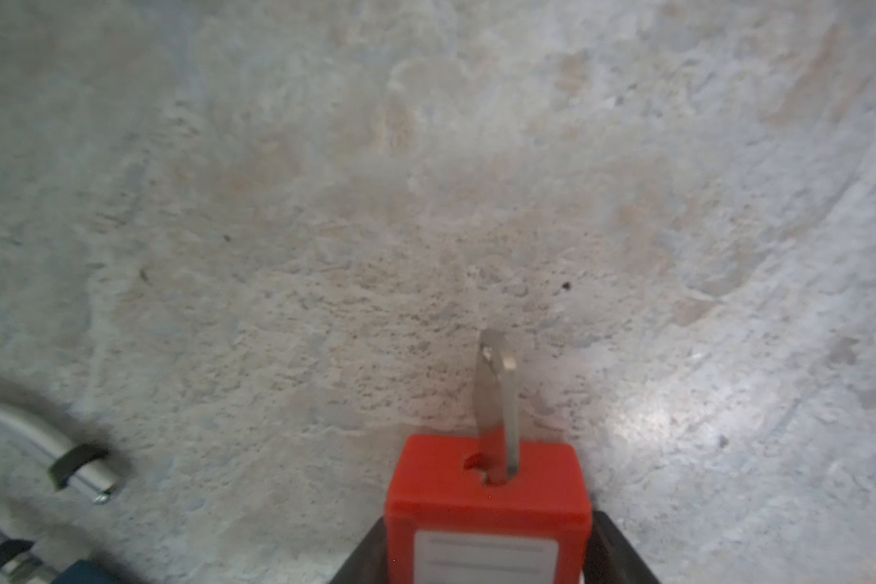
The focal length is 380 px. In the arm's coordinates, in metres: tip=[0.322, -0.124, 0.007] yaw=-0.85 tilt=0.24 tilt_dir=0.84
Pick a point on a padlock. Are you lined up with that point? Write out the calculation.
Padlock: at (486, 500)
Where the gripper would land: (488, 535)
Offset right in the picture ≈ 0.001 m
Offset up in the picture ≈ 0.022 m
Picture right, in the arm's axes = (cos(yaw), sin(yaw)) = (cos(-0.85), sin(-0.85)) = (0.660, -0.751)
Picture up, in the arm's axes = (-sin(yaw), cos(yaw)) = (0.751, 0.660)
Move = offset right * picture right + offset up * picture up = 0.001 * (0.660, -0.751) + 0.022 * (0.751, 0.660) = (0.017, 0.014) m
Goal = tip + move = (0.322, -0.124) + (0.017, 0.014) = (0.339, -0.110) m
Distance to move = sqrt(0.017^2 + 0.014^2) = 0.022 m
Lined up (within 0.02 m)? 0.022 >= 0.02, so no
